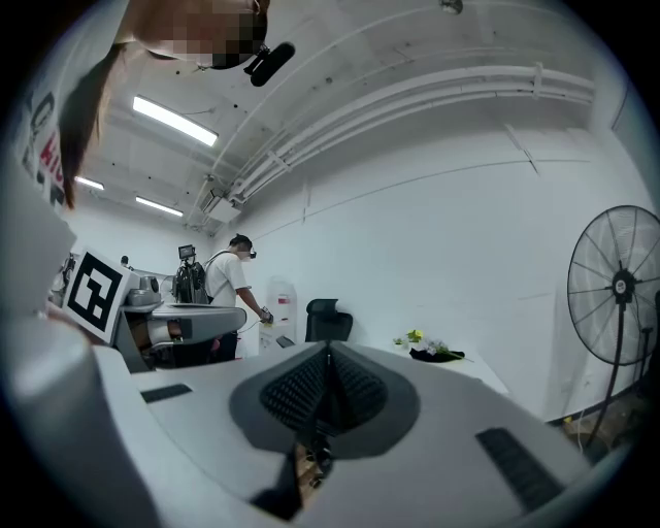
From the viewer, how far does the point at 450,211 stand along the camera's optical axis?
38.97 inches

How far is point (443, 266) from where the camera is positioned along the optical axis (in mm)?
951

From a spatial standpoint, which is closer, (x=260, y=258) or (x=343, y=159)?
(x=343, y=159)

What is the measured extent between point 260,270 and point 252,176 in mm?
1397

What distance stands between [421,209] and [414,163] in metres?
0.54

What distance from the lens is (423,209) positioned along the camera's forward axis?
1120 millimetres

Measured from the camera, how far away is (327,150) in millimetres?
2090

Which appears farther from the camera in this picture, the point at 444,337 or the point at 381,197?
the point at 381,197

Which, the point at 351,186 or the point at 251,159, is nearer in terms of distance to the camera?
the point at 351,186

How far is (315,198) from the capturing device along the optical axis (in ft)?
6.30

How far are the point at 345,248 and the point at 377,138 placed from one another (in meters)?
1.47

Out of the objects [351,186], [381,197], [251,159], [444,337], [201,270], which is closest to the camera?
[444,337]

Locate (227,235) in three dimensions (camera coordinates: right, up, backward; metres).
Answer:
(-2.752, 0.690, -3.633)

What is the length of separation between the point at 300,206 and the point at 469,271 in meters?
2.00

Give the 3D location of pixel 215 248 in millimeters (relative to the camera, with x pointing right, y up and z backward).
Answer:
(-3552, 416, -4081)

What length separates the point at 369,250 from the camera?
51.96 inches

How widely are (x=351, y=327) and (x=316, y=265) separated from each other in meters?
0.74

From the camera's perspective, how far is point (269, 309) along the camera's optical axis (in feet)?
5.09

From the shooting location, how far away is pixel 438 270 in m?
0.97

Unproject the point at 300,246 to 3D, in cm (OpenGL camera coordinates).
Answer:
(-36.7, 17.6, -183.6)

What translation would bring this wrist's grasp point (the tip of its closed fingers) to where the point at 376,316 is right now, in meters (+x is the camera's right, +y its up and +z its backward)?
(0.367, -0.376, -1.045)

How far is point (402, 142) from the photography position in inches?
53.80

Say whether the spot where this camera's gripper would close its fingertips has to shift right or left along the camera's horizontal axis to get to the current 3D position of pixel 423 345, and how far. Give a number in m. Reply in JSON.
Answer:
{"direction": "right", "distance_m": 0.595}

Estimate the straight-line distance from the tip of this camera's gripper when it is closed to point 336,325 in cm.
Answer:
122.1

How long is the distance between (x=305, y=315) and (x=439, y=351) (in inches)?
48.31

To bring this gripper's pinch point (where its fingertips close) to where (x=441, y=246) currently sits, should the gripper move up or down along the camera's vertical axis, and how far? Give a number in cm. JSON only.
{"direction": "up", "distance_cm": 16.0}

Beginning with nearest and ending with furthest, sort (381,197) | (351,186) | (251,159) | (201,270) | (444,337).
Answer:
(444,337) < (201,270) < (381,197) < (351,186) < (251,159)
